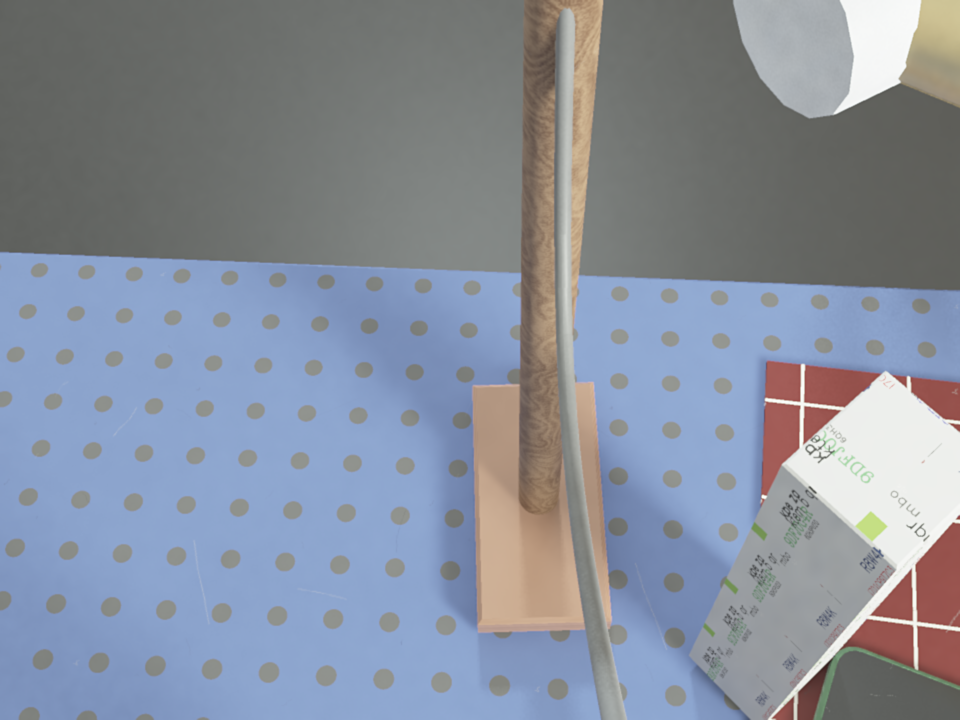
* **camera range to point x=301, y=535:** 536 mm.
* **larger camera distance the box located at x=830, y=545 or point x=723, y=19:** Point x=723, y=19.
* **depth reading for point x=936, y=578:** 517 mm.
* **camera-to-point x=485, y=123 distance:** 1831 mm.
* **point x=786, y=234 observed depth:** 1720 mm.
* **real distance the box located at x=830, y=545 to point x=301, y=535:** 269 mm.
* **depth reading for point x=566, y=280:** 301 mm.
